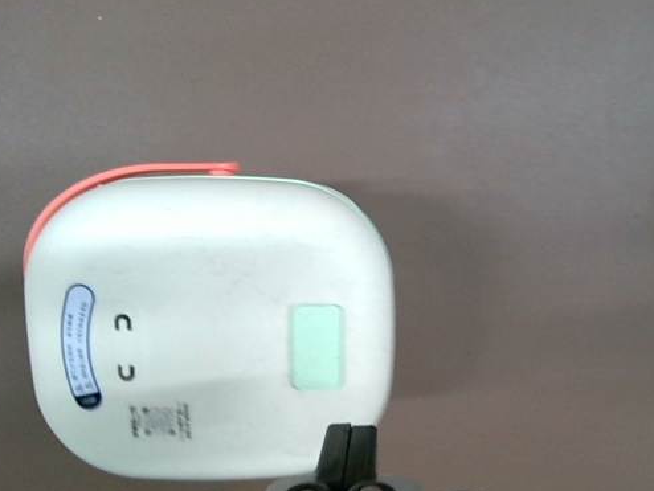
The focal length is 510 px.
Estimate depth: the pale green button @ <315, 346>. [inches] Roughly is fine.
10in
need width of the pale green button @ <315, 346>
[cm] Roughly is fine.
3cm
